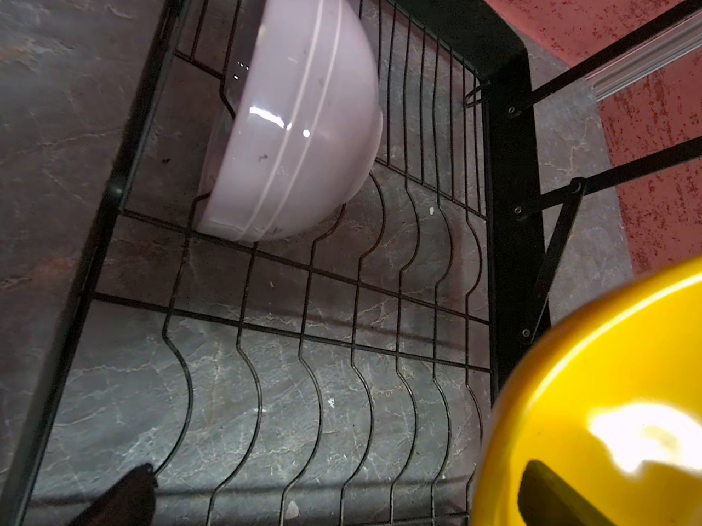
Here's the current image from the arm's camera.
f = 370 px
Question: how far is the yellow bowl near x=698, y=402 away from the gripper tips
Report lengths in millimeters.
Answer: 106

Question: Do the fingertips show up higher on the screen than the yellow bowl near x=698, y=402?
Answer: no

